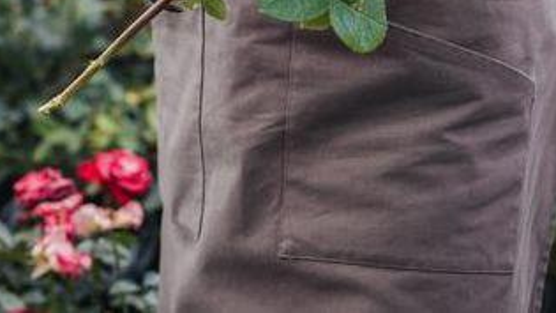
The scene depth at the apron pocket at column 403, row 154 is 1.78m.
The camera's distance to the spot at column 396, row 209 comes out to 1.79m.
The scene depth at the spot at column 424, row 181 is 1.78m.
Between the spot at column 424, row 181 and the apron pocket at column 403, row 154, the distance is 0.03m.
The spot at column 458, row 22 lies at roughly 1.78m from the camera.
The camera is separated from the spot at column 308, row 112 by 1.80m.
